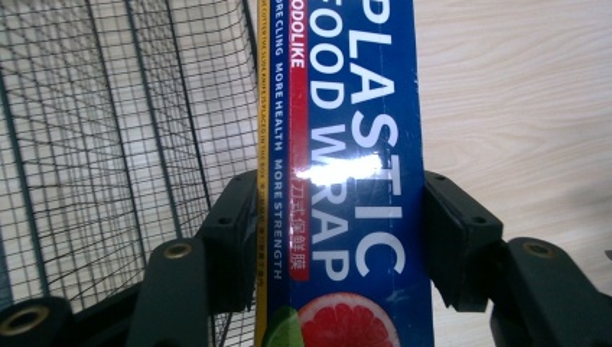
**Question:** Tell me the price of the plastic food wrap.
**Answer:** Can't tell from the photo.

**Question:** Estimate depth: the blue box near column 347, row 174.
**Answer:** Looks like 3.2 inches.

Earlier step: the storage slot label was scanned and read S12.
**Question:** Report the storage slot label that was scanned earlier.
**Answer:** The scanned storage slot label was S12.

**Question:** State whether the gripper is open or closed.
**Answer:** The gripper is closed on the box between its jaws.

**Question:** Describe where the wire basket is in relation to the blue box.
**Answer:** The wire basket is next to the blue box, on its left side in the view.

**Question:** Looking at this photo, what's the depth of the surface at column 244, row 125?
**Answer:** Maybe 13.3 inches.

